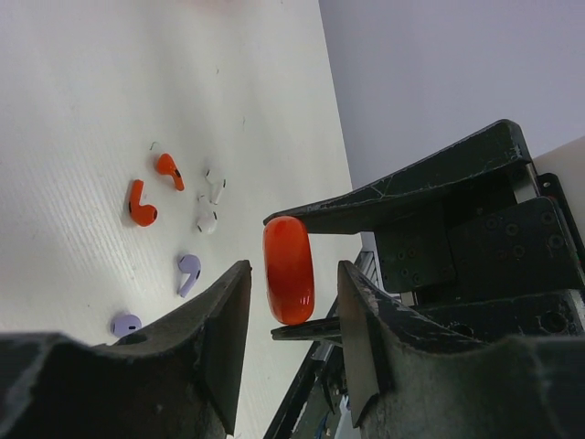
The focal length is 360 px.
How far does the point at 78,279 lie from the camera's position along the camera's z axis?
0.203m

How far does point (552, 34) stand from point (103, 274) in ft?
2.459

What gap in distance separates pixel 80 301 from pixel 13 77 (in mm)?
124

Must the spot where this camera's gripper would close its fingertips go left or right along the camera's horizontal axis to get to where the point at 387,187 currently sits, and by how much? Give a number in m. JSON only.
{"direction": "right", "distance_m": 0.045}

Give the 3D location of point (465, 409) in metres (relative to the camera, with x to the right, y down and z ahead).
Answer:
(0.020, 0.023, 0.042)

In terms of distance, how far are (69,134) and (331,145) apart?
0.490 meters

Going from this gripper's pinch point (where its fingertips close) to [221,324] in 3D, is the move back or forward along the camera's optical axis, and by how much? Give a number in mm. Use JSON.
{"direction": "back", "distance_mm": 63}

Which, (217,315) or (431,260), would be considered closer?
(217,315)

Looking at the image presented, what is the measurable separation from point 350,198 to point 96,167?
158 mm

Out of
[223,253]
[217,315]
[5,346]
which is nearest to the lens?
[5,346]

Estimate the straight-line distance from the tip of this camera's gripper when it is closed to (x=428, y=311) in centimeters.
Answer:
6.2

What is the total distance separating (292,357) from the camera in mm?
440

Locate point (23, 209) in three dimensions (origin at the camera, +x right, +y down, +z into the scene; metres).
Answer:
(-0.140, -0.005, 0.179)

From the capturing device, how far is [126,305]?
0.757 ft

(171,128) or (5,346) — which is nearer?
(5,346)

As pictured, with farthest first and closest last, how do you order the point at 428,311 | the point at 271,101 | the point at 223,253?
the point at 271,101
the point at 223,253
the point at 428,311

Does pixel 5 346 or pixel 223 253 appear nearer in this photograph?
pixel 5 346

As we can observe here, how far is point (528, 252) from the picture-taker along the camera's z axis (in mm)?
149

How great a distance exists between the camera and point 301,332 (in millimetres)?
159

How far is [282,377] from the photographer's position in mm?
414

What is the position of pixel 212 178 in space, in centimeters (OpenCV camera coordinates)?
(-7.8, -3.6, 32.3)

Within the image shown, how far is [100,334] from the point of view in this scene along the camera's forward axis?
0.212 meters

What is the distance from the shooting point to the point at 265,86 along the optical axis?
433mm

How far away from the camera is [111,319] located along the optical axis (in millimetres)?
220

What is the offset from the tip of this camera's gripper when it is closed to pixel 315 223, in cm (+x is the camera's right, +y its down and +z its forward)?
(1.1, -1.7, 3.7)

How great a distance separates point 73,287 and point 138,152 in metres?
0.100

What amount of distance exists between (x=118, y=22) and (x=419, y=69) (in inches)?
23.14
